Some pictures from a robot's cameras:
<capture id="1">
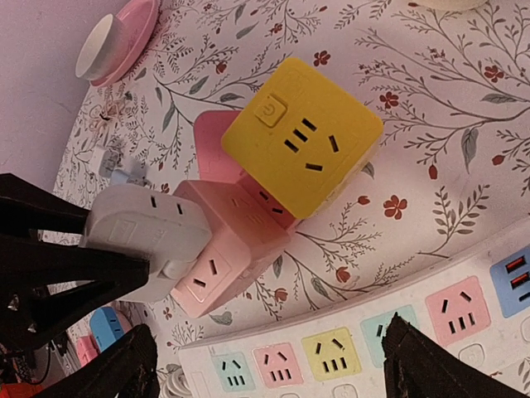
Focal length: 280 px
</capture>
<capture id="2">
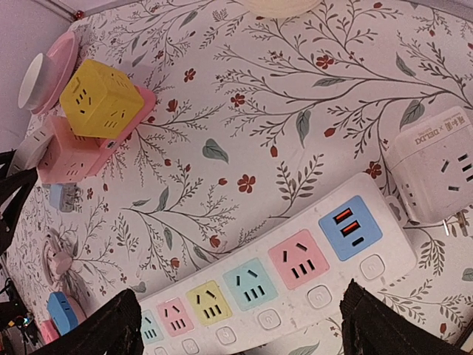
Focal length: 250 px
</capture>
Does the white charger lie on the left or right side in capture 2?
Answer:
right
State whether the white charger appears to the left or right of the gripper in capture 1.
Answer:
left
